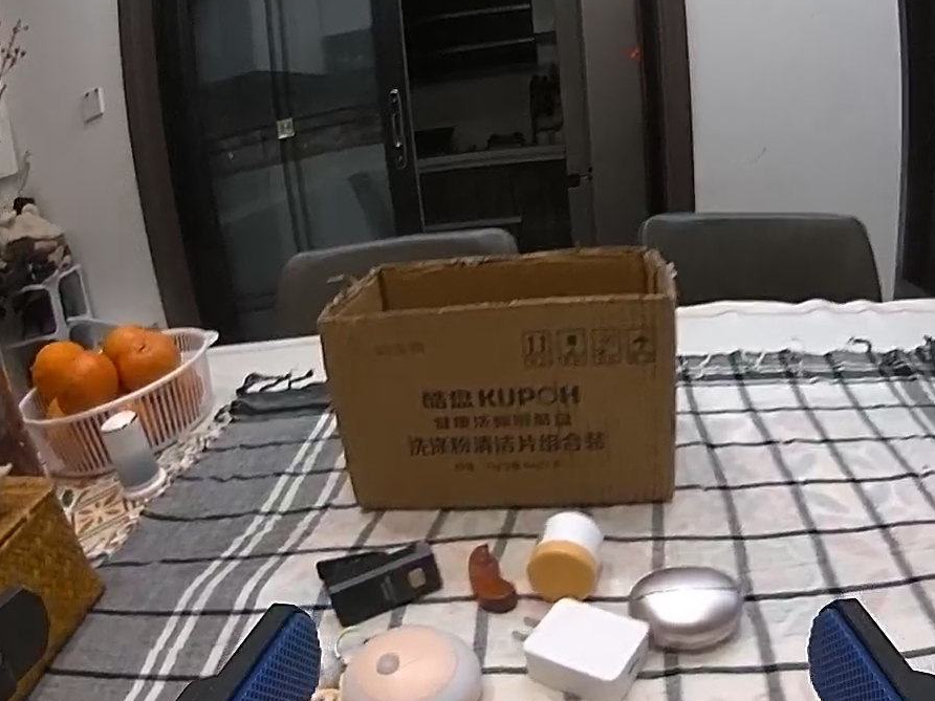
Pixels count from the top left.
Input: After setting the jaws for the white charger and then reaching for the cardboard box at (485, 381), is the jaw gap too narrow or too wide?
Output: Too narrow.
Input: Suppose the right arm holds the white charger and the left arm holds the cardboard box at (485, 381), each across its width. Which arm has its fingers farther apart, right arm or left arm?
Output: Left arm.
